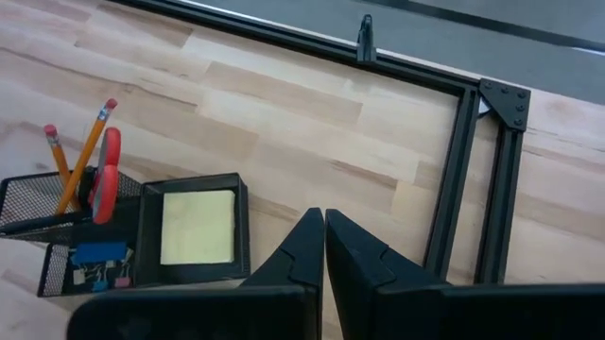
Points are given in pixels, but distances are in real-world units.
Input: what is distance between the point at (571, 200) and the point at (56, 317)
Output: 59.2cm.
Input: The point at (280, 281) closer than the point at (56, 317)?
Output: Yes.
Input: Depth reading at the point at (434, 171)?
Output: 37.6cm.
Input: whats closer to the camera the point at (571, 200) or the point at (357, 306)
Output: The point at (357, 306).
Input: Can you tell how far the point at (227, 172) is from the camera?
Output: 38.4cm.
Input: Estimate the distance between the camera and the point at (301, 44).
Output: 43.2cm.
Input: If I drew a straight line from the point at (357, 306) to the point at (434, 171), how long would it be?
Output: 34.0cm.
